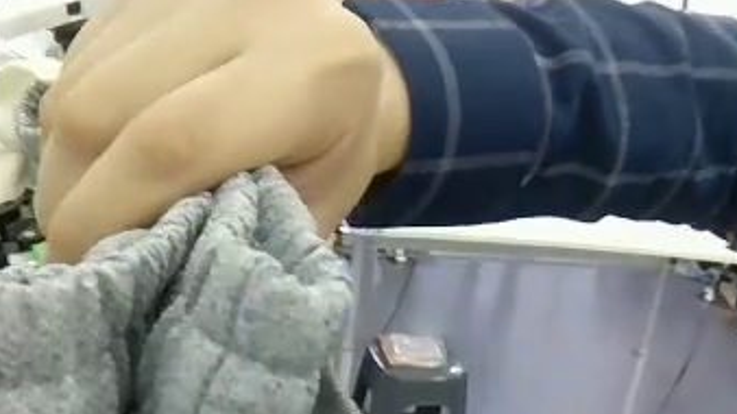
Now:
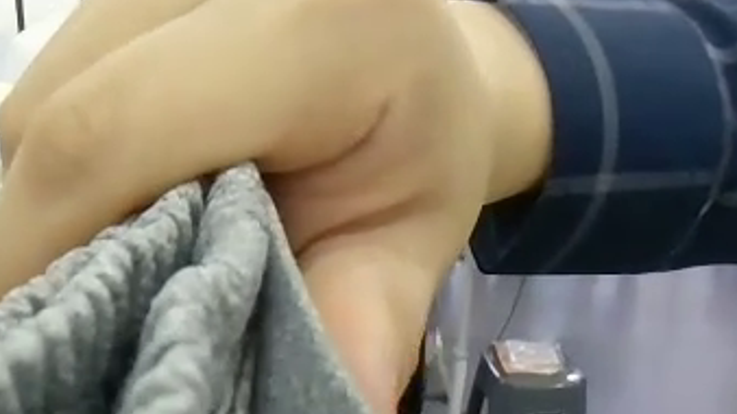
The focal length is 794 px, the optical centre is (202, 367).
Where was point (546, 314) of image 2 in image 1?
[428, 312]
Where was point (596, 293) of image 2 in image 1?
[477, 295]
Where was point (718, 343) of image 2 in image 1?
[598, 344]
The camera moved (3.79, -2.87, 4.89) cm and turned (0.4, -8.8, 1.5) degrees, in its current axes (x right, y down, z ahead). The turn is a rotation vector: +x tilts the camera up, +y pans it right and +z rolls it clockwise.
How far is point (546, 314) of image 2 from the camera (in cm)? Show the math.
Match in image 1: (428, 312)
Lens distortion: too large to triangulate
Depth ≈ 322.3 cm
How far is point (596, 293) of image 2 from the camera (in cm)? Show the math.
Match in image 1: (477, 295)
Lens distortion: too large to triangulate
Depth ≈ 341.2 cm
